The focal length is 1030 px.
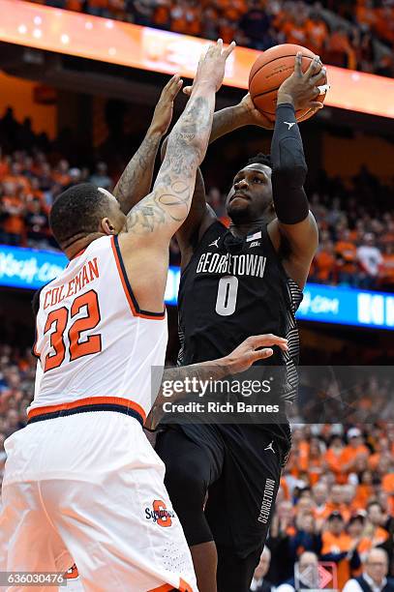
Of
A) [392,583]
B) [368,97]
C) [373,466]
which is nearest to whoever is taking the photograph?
[392,583]

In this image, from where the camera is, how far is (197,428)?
15.5 ft

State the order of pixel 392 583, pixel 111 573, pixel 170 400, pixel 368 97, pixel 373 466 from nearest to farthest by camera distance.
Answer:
pixel 111 573
pixel 170 400
pixel 392 583
pixel 373 466
pixel 368 97

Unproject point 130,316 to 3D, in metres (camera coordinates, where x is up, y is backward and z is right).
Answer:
(-0.08, -3.87, -0.25)

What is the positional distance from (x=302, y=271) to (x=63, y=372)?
1579 millimetres

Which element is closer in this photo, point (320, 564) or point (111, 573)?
point (111, 573)

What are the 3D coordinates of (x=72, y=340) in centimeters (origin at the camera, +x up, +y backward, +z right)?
(-17, -389, -47)

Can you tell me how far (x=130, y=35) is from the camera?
1717 cm

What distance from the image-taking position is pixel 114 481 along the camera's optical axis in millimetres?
3605

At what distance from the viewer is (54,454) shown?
371 centimetres

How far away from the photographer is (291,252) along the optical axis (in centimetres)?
502

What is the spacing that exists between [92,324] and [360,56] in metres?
18.2

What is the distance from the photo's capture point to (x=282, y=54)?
528 centimetres

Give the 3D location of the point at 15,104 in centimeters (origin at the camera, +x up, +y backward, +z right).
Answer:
(405, -2184, -383)

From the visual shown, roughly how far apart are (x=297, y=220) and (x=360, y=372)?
10719mm

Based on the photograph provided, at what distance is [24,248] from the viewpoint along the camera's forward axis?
15031 millimetres

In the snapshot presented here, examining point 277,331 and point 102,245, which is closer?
point 102,245

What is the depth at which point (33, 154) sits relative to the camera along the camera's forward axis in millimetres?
17766

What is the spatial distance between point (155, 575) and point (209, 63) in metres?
2.26

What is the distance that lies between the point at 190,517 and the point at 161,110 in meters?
1.89

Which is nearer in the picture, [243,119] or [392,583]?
[243,119]

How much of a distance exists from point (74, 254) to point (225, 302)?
108 centimetres

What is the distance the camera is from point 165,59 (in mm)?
17297
